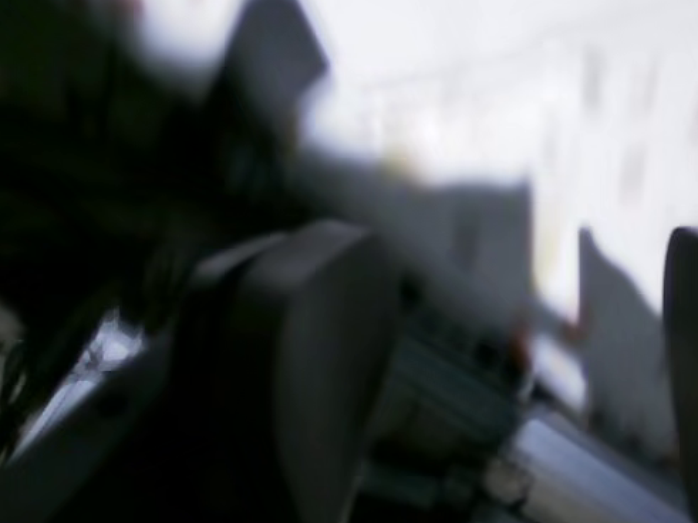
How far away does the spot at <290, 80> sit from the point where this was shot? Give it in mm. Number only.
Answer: 214
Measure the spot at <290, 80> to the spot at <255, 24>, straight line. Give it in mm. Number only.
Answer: 16
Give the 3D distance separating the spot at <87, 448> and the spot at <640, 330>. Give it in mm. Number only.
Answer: 176
